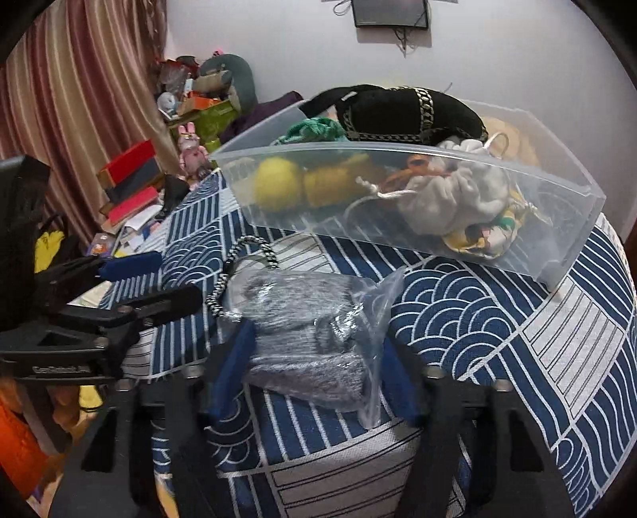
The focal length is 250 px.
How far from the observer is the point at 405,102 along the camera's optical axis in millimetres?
109

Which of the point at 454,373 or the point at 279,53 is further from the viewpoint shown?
the point at 279,53

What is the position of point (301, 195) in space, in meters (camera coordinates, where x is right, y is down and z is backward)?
(-0.007, -0.044, -0.153)

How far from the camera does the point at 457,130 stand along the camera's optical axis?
0.11 meters

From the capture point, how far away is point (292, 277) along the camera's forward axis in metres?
0.12

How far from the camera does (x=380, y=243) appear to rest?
0.509ft

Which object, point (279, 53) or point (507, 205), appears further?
point (279, 53)

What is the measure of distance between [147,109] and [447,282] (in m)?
1.92

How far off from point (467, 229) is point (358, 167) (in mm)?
69

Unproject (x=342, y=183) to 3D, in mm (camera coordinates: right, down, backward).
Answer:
(17, -45, -131)

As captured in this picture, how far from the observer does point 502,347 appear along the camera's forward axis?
0.300ft

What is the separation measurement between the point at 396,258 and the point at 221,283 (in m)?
0.12

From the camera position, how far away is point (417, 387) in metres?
0.07

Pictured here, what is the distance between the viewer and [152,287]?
191 mm

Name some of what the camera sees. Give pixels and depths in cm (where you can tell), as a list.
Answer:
- black-and-white braided ring [239,263]
- grey drawstring pouch [458,199]: 10.4 cm
- clear plastic bin [573,207]
- clear plastic bag [307,343]

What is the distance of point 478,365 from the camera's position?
0.09 metres

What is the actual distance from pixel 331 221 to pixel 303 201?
0.02 m
